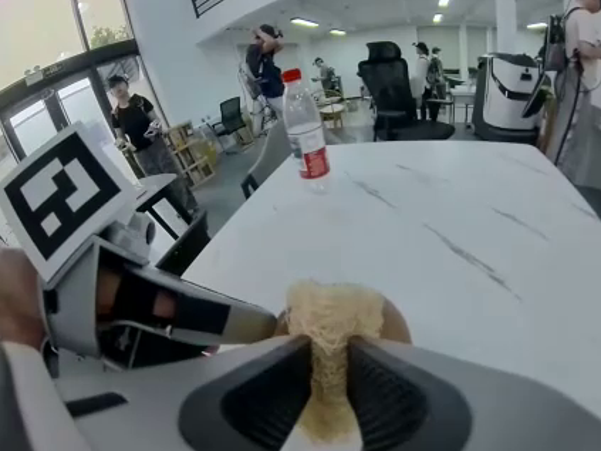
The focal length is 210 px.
Operator: Work out how far the bottle is from the camera's viewpoint. Roughly is fine.
Robot: I'd estimate 33 cm.
Operator: how wide is the bottle, more than 3.3 cm?
Robot: yes
